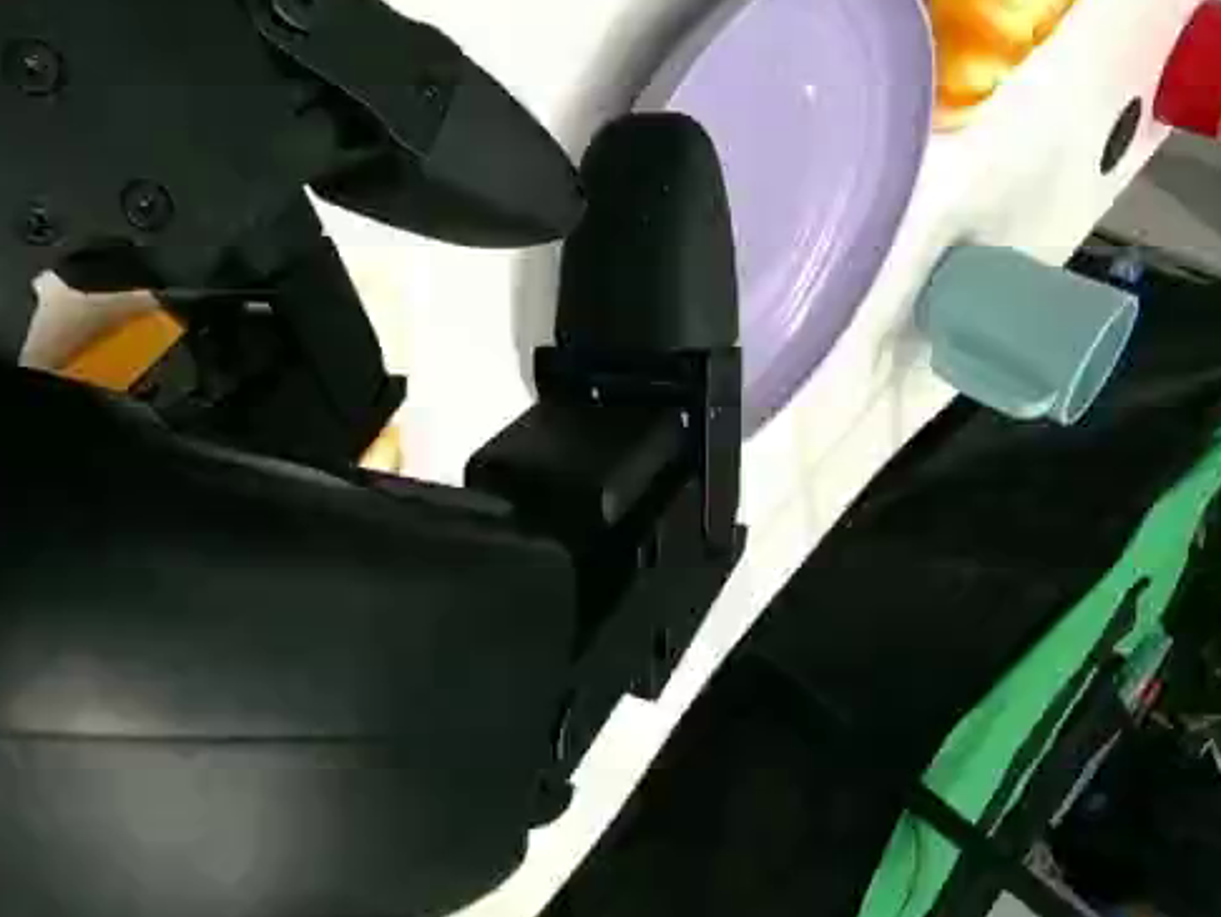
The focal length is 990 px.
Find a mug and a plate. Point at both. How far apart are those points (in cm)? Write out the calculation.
Mug: pixel (1028, 337), depth ≈ 51.1 cm
Plate: pixel (810, 74), depth ≈ 36.1 cm
Gap in the image plane ≈ 17.6 cm
Depth gap = 51.1 − 36.1 = 15.0 cm
Straight-line distance = √(gap in the image plane² + depth gap²) = √(17.6² + 15.0²) = 23.1 cm
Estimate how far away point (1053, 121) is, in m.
0.59
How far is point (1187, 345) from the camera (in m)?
1.10
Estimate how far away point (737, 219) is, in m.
0.37
